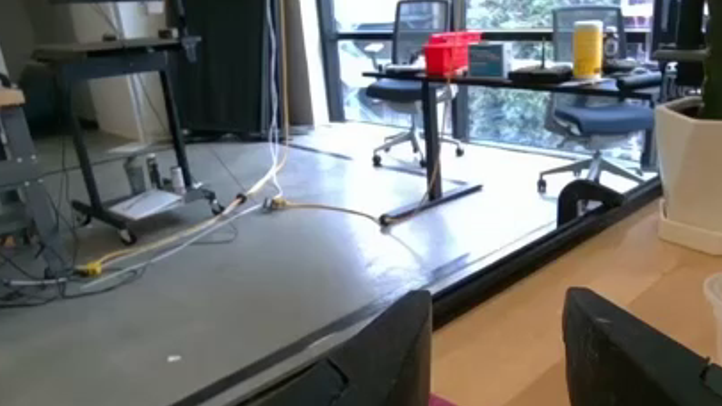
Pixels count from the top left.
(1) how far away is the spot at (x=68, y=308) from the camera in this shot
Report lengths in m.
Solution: Approx. 2.291 metres
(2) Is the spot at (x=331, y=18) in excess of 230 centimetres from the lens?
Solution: Yes
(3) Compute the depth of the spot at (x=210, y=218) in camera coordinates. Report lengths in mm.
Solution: Approx. 3098 millimetres
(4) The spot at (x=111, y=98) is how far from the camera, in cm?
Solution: Approx. 426.2 centimetres
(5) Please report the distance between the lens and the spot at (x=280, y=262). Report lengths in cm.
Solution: Approx. 251.0 centimetres
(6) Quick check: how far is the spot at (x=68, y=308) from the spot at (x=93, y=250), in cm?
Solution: Approx. 56.5 centimetres
